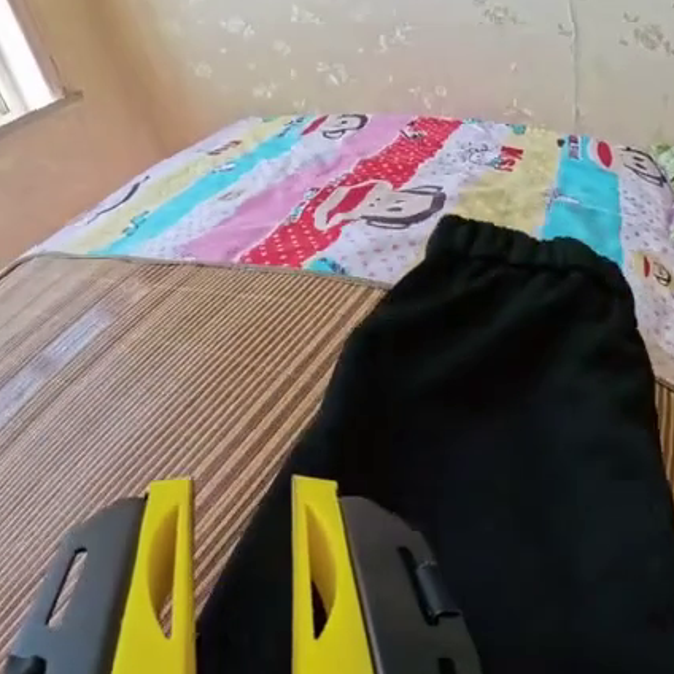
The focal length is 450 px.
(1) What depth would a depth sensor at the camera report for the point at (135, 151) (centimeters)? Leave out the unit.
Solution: 140.7
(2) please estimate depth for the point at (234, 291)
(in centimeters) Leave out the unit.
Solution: 49.3
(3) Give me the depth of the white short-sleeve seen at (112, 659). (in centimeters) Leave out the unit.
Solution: can't see any white short-sleeve
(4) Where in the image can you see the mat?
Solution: (2, 466)
